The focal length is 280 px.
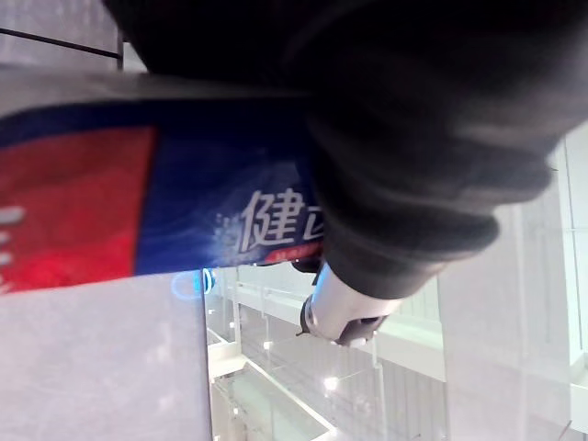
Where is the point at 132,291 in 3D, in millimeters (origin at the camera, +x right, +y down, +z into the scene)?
(-185, 68, 304)

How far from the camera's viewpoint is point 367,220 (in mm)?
67

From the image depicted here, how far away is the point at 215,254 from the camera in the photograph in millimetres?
81

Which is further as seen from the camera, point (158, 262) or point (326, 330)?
point (326, 330)

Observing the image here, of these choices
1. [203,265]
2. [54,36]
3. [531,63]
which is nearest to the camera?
[531,63]

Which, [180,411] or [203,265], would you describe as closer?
[203,265]

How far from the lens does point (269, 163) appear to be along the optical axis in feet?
0.214

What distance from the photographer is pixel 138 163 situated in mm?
57

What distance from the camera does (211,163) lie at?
0.199 feet

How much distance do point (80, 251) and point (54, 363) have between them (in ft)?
0.970

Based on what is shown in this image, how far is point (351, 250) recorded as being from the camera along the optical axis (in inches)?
3.14

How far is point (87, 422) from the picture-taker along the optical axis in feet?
0.916

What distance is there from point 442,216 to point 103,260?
0.285ft

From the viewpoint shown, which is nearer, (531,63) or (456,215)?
(531,63)

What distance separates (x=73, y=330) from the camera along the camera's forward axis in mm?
275

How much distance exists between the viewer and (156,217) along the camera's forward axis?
0.214 ft

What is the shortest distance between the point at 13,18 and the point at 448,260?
407mm

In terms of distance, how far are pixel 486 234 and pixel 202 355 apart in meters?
0.360

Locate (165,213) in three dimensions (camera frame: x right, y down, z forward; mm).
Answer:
(-32, -4, 65)

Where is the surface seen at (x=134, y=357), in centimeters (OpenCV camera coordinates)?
(-18.3, 14.1, 30.5)

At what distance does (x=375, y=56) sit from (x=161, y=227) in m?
0.058

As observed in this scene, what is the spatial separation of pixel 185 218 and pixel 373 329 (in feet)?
0.333

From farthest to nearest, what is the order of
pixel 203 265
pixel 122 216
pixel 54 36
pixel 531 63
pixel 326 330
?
1. pixel 54 36
2. pixel 326 330
3. pixel 203 265
4. pixel 122 216
5. pixel 531 63
